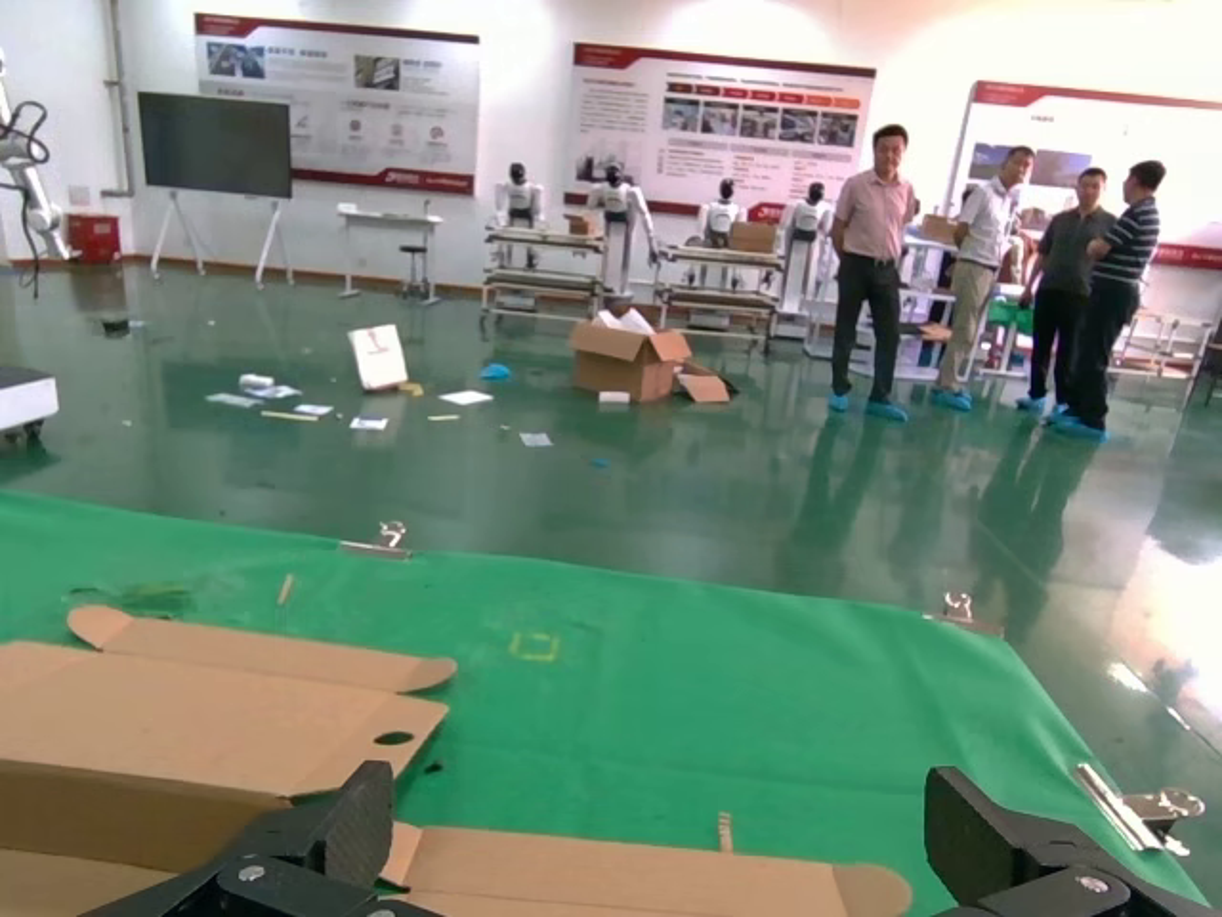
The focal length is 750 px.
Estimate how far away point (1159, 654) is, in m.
2.214
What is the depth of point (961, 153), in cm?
544.1
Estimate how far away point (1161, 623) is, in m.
2.386
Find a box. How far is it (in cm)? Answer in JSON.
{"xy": [613, 362], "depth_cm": 428.6}
